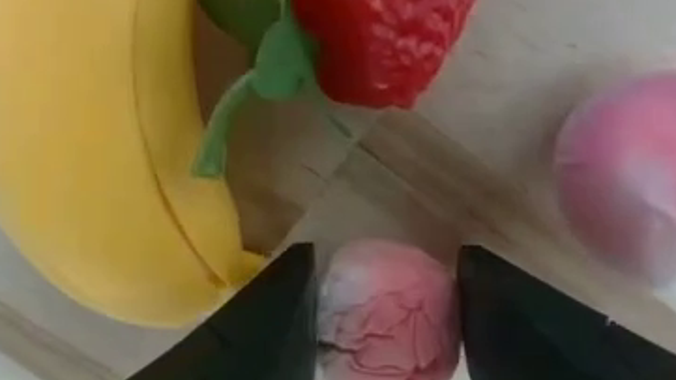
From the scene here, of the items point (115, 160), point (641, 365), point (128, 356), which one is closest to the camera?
point (641, 365)

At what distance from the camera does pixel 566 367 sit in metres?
0.067

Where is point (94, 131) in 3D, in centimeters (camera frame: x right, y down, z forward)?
(-3.3, -0.8, 8.3)

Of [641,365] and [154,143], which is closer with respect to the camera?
[641,365]

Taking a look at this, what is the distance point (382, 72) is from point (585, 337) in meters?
0.041

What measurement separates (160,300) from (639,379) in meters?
0.069

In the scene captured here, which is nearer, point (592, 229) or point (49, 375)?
point (592, 229)

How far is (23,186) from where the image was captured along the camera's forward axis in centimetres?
8.4

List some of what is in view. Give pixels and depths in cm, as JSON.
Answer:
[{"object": "banana", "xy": [77, 55], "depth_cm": 7.9}, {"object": "pink fruit", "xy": [386, 322], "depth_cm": 9.6}]

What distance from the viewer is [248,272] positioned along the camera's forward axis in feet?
0.349

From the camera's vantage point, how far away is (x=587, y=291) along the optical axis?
11.8cm

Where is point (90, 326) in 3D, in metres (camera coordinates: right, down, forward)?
(-0.050, 0.028, 0.125)

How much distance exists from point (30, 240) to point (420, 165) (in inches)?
2.58

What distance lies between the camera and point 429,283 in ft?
0.324

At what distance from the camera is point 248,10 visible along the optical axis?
8.8cm

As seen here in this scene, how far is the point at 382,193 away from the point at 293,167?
1.8 centimetres

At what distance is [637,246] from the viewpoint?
0.091m

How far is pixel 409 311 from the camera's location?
3.81 inches
